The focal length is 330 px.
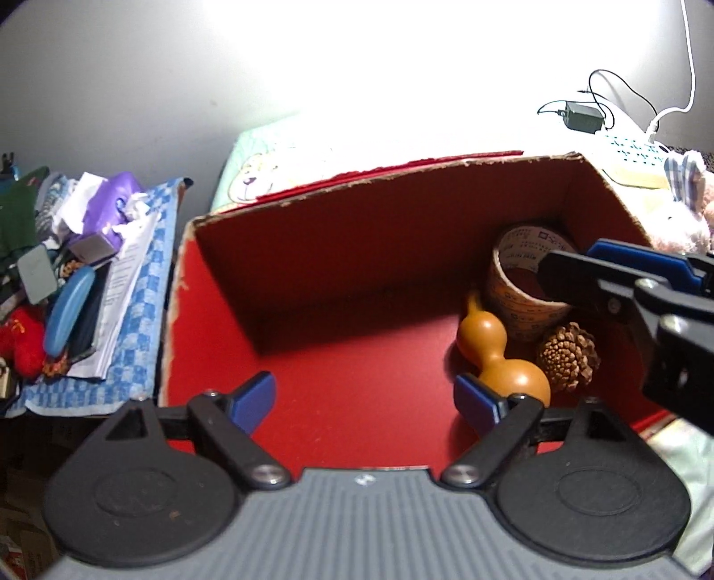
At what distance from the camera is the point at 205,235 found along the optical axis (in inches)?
8.30

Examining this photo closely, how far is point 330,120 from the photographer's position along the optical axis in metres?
0.51

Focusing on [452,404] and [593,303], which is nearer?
[593,303]

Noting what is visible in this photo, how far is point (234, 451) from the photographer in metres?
0.07

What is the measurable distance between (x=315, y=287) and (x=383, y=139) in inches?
11.21

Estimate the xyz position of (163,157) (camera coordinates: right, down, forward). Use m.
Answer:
(-0.421, -0.288, 0.546)

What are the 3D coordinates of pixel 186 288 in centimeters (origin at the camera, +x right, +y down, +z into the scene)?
(-11.2, -0.5, 18.4)

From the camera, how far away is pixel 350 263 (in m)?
0.27

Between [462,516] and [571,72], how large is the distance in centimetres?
77.9

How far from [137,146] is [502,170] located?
674 millimetres

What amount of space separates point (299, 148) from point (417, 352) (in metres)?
0.37

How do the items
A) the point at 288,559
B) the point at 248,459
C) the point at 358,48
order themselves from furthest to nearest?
the point at 358,48 > the point at 248,459 > the point at 288,559

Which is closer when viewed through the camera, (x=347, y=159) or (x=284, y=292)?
(x=284, y=292)

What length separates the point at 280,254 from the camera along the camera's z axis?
0.24m

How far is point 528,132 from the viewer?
434mm

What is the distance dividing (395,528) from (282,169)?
0.47 metres

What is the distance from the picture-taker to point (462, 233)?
0.26 metres

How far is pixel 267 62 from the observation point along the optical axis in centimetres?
44.0

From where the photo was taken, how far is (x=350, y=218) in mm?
227

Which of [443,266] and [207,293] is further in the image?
[443,266]

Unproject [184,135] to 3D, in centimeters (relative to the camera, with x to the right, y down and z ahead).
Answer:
(-35.9, -31.4, 52.1)

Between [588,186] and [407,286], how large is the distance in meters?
0.18

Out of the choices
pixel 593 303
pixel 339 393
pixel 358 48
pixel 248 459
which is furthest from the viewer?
pixel 358 48
